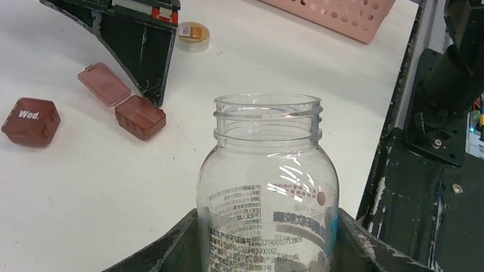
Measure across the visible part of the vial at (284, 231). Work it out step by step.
Actual size ≈ 4.6 cm
Opposite edges: (200, 231), (335, 231)
Apparent size = 335 − 200 = 135 px
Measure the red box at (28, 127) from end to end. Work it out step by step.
Actual size ≈ 4.1 cm
Opposite edges: (21, 144), (42, 100)
Apparent size = √((42 − 21)² + (144 − 100)²) = 49 px
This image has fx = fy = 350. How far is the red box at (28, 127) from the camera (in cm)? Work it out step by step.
Depth = focal length × actual size ÷ apparent size = 350 × 4.1 ÷ 49 = 29.3 cm
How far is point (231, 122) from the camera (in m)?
0.101
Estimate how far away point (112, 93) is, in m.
0.301
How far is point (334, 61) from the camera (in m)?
0.437
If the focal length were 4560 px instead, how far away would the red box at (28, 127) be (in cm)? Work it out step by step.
Depth = focal length × actual size ÷ apparent size = 4560 × 4.1 ÷ 49 = 381.6 cm
